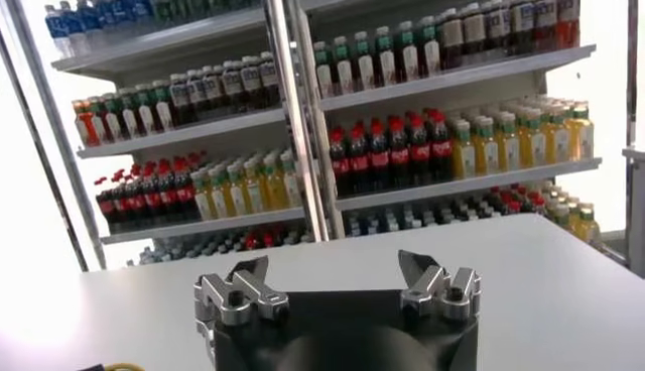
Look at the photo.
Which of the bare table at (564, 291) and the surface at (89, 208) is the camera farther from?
surface at (89, 208)
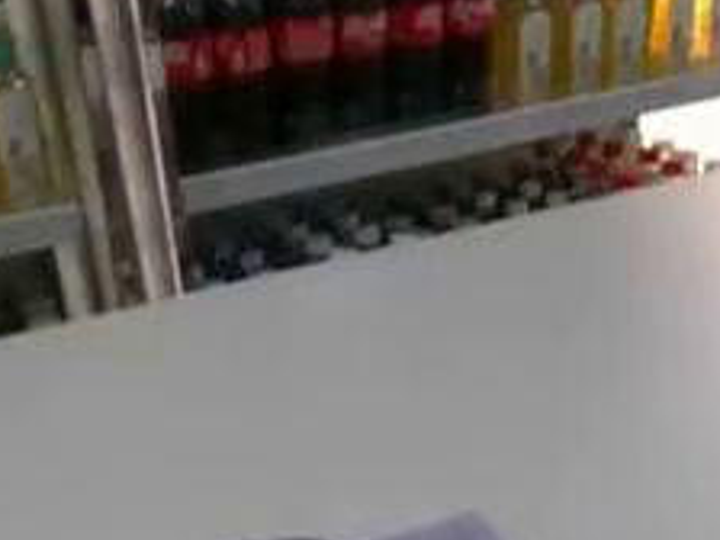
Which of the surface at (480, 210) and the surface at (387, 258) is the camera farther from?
surface at (480, 210)
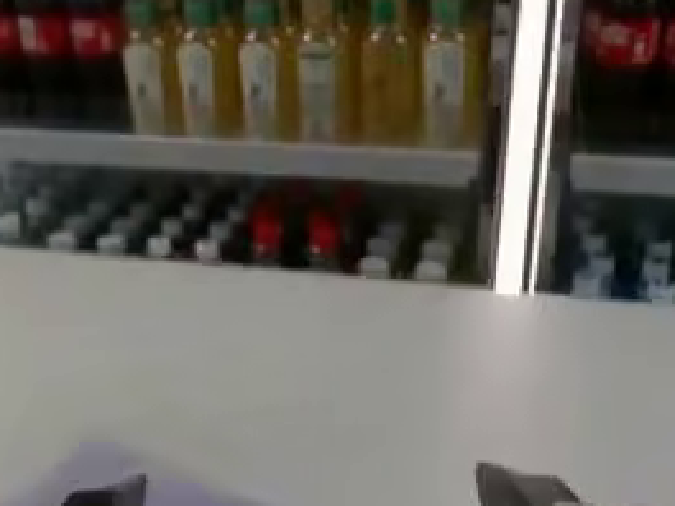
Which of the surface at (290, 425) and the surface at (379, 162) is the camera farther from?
surface at (379, 162)
